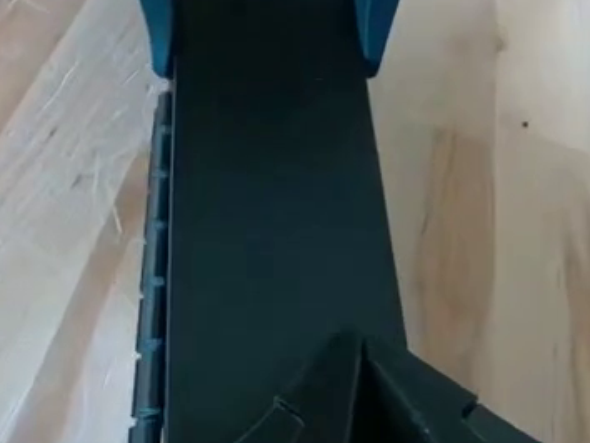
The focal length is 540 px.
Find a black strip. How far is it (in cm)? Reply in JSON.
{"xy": [284, 270], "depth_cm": 10.7}
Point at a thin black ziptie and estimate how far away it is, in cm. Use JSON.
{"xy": [150, 375], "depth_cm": 9.8}
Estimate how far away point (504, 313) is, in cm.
18.2
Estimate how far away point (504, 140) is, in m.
0.218
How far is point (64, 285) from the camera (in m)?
0.157
